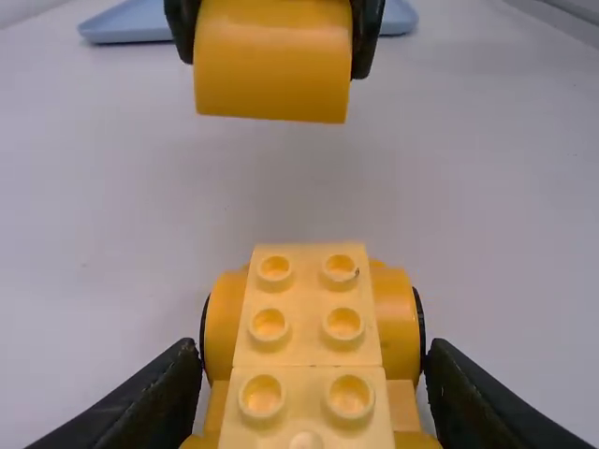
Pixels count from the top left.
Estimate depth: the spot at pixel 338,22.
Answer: 0.069m, roughly.
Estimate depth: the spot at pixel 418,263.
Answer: 0.148m, roughly.
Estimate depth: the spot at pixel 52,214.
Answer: 0.178m, roughly.
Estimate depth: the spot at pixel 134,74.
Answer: 0.325m, roughly.
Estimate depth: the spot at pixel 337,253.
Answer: 0.092m, roughly.
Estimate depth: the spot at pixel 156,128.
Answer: 0.244m, roughly.
